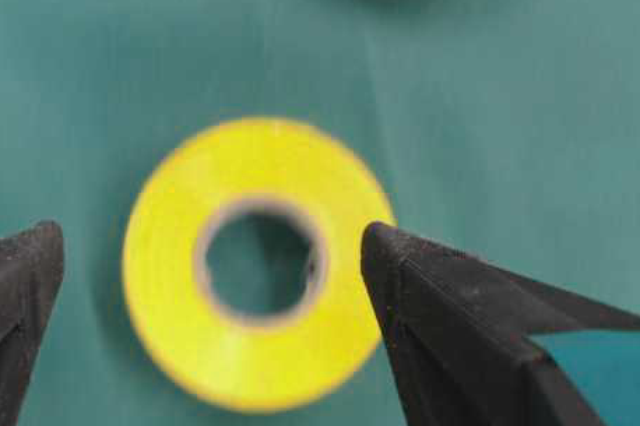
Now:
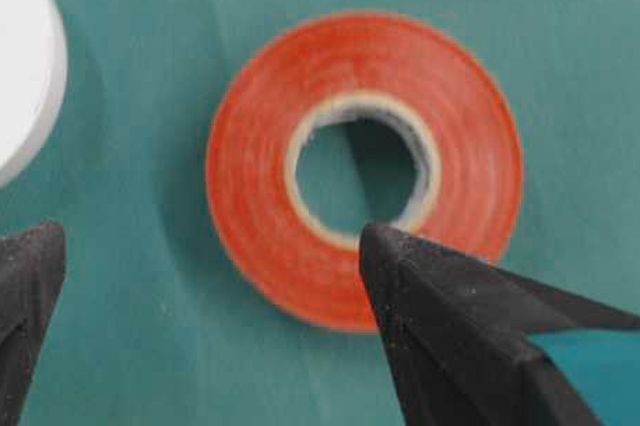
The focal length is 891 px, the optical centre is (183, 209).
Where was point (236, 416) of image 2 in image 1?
[293, 62]
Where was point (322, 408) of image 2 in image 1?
[367, 57]
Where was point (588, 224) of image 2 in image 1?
out of view
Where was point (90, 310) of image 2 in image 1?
out of view
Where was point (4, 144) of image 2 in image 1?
out of view
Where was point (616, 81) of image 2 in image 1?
out of view
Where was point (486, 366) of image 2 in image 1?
on the gripper
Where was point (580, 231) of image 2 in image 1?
out of view
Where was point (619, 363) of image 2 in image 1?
on the gripper
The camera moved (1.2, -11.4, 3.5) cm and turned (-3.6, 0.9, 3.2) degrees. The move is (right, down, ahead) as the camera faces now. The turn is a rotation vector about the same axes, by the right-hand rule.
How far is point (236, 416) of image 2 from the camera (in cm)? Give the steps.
In image 1: (293, 62)
Lens distortion: small
With the camera's turn undone = (293, 62) rotated by (3.6, -0.9, -3.2) degrees = (270, -1)
Parallax in y = -1 − 416 = -417 px
Pixels from centre = -1 − 209 = -210 px
Depth = (focal length × move down − pixels from centre × move ahead) / parallax = (891 × (-11.4) − (-210) × 3.5) / (-417) = (-10157.4 − (-735)) / (-417) = -9422.4 / (-417) = 22.6 cm
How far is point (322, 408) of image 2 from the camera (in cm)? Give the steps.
In image 1: (367, 57)
Lens distortion: small
With the camera's turn undone = (367, 57) rotated by (3.6, -0.9, -3.2) degrees = (344, -11)
Parallax in y = -11 − 408 = -419 px
Pixels from centre = -11 − 209 = -220 px
Depth = (focal length × move down − pixels from centre × move ahead) / parallax = (891 × (-11.4) − (-220) × 3.5) / (-419) = (-10157.4 − (-770)) / (-419) = -9387.4 / (-419) = 22.4 cm
